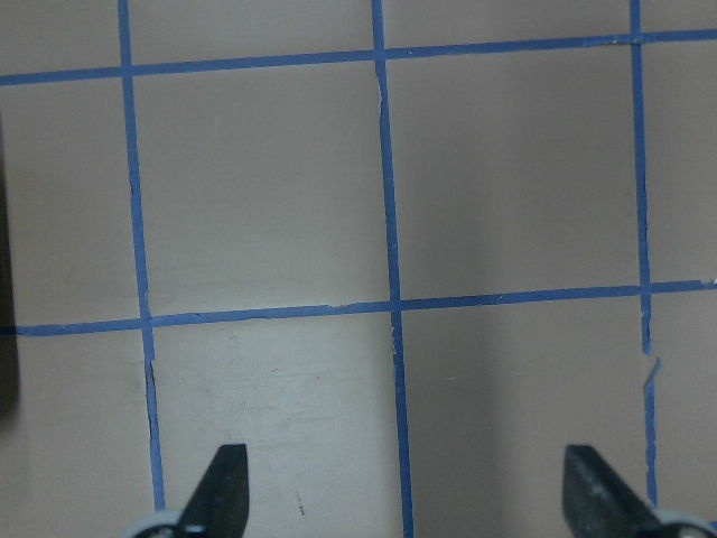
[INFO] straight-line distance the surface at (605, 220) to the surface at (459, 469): 0.280 m
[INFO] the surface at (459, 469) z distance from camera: 0.510 m
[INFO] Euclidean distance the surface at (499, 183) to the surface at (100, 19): 0.412 m
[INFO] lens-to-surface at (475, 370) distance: 0.506 m
